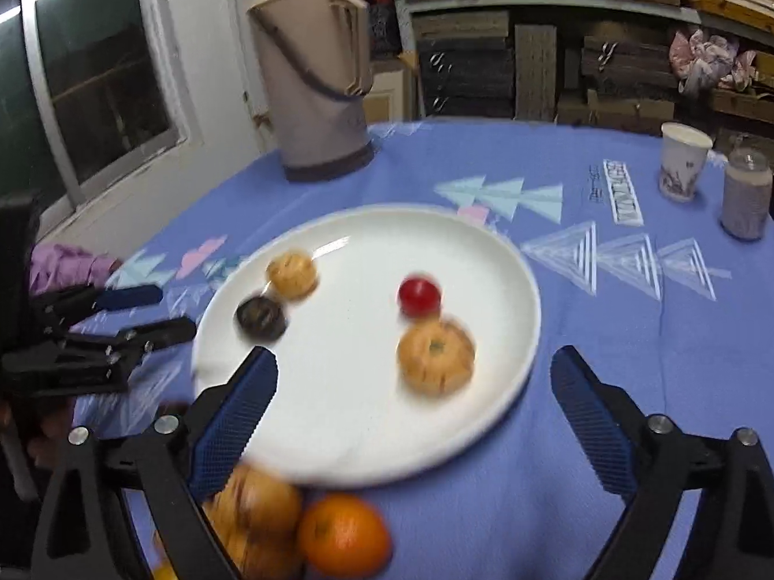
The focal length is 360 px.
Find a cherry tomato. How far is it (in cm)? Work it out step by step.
Position in the image: (419, 297)
Edge pixels: (398, 296), (441, 296)
Size in pixels = 441 - 398 = 43 px
True size ≈ 3.0 cm
Distance from the camera = focal length · true size / size in pixels = 360 · 3.0 / 43 = 25.1 cm
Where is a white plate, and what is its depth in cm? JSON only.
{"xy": [342, 422], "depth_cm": 19.9}
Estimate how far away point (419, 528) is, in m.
0.146
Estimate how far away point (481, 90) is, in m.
1.302
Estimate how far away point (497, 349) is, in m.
0.222
